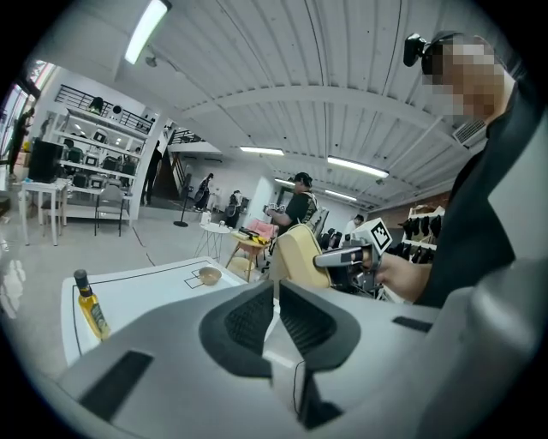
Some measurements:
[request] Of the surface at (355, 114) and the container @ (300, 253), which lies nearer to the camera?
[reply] container @ (300, 253)
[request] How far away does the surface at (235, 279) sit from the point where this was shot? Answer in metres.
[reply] 0.68
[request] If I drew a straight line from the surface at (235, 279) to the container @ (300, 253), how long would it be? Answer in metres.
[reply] 0.57
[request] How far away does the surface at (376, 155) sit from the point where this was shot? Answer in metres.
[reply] 2.06
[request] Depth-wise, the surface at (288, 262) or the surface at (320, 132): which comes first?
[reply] surface at (288, 262)
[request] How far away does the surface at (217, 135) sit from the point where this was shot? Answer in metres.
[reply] 3.51
